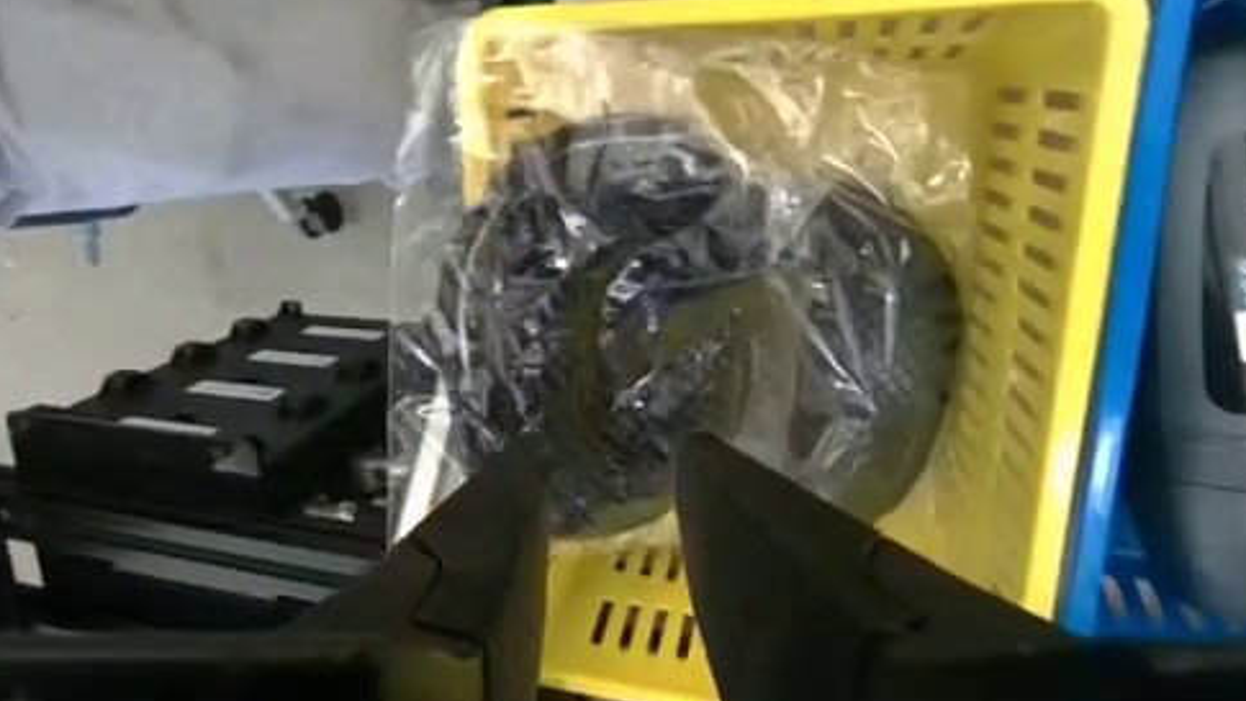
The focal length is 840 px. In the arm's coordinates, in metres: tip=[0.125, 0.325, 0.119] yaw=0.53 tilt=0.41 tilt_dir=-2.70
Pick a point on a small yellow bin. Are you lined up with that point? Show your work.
Small yellow bin: pixel (1039, 191)
Spot straight below the gripper: (701, 338)
Error right in the picture ≈ 0.054 m
Error up in the picture ≈ 0.027 m
Picture right, in the arm's axes = (cos(yaw), sin(yaw)) = (cos(0.53), sin(0.53)) = (0.863, 0.506)
Picture up, in the arm's axes = (-sin(yaw), cos(yaw)) = (-0.506, 0.863)
Move = error right × picture right + error up × picture up = 0.054 × (0.863, 0.506) + 0.027 × (-0.506, 0.863) = (0.033, 0.051) m
Goal = tip + move = (0.125, 0.325) + (0.033, 0.051) = (0.158, 0.376) m
Length of the move = √(0.033² + 0.051²) = 0.061 m
Lined up (within 0.02 m)? 0.061 ≥ 0.02, so no
